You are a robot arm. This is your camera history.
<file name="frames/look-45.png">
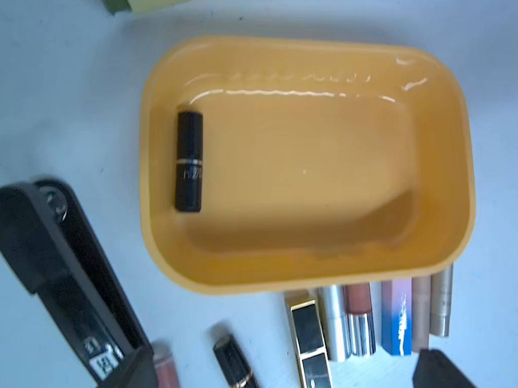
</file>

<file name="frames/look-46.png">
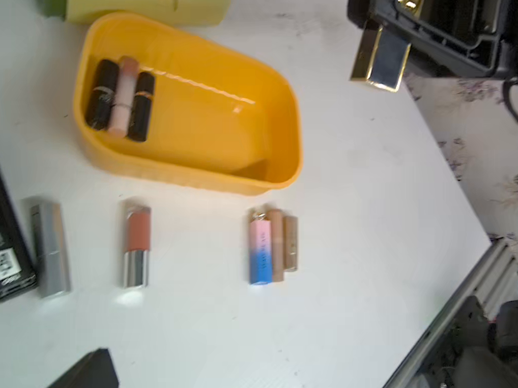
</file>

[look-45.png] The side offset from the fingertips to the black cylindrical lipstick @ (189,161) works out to eight centimetres to the left.
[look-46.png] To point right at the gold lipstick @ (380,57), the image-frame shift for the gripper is up.
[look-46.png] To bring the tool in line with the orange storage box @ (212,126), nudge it left.
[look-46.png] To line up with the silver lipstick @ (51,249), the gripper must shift left.
